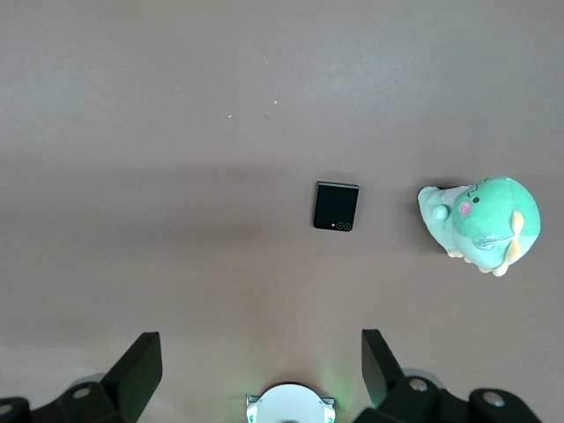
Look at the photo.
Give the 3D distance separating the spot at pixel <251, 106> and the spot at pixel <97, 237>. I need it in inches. about 15.0 inches
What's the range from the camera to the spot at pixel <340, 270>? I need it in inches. about 25.2 inches
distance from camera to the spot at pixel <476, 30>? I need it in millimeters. about 524 millimeters
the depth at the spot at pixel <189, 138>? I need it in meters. about 0.585 meters
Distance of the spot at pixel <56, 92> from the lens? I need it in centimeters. about 57.2 centimeters
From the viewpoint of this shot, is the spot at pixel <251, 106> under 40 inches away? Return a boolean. true
